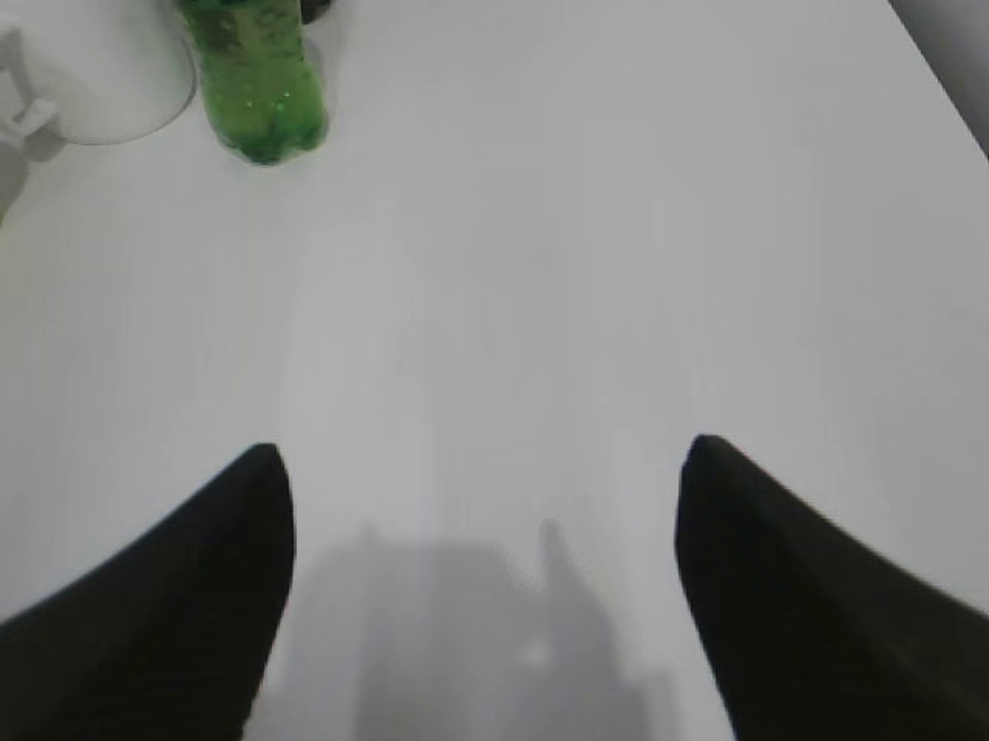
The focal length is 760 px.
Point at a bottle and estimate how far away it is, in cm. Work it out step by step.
Position in the image: (263, 93)
Endpoints: (202, 88), (307, 61)
Apparent span = √((307 − 202)² + (88 − 61)²) = 108 px
Actual span ≈ 4.8 cm
Depth = focal length × actual span / apparent span = 760 × 4.8 / 108 = 33.8 cm
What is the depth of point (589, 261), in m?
0.341
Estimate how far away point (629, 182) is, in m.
0.368
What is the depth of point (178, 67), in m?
0.388
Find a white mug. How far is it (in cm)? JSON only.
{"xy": [108, 60], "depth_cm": 35.2}
